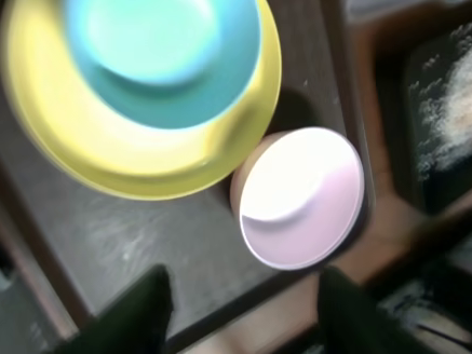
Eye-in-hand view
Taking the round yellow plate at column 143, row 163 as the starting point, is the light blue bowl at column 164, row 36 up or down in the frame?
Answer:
Up.
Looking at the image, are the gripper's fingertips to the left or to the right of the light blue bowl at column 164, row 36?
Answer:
Right.
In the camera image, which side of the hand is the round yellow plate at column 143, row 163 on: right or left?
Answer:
Left.
